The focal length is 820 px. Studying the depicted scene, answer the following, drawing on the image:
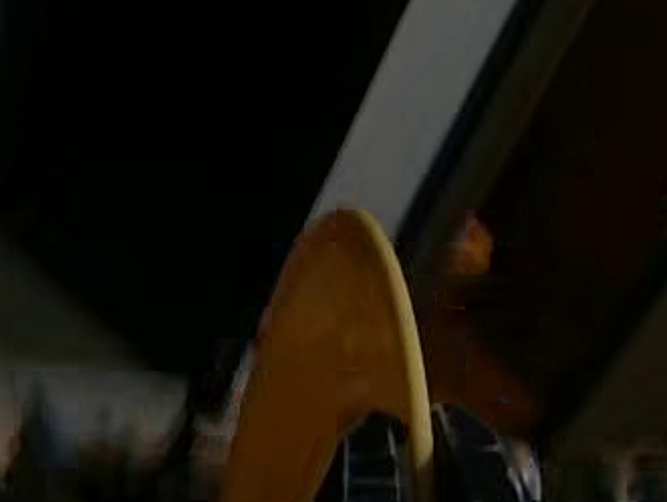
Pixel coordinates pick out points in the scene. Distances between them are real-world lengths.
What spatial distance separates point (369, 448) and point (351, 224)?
2.90 inches

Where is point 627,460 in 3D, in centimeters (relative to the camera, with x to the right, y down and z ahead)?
(13.5, 9.6, 36.2)

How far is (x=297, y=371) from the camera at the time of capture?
8.07 inches

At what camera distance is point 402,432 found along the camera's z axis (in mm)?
94

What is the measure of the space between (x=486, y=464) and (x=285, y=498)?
13.6 cm

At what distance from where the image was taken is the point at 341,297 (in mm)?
184

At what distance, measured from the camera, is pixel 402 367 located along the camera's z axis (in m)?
0.10

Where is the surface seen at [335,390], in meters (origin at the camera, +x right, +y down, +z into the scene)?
(0.000, 0.032, 0.182)

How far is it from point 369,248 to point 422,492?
2.41 inches

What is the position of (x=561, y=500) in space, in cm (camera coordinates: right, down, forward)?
(10.2, 11.2, 35.2)

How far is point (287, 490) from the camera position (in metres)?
0.21

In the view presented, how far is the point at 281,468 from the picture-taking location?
213mm

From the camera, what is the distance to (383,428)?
92mm

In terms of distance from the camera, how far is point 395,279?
0.383 ft

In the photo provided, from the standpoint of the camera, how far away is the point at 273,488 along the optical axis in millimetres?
217
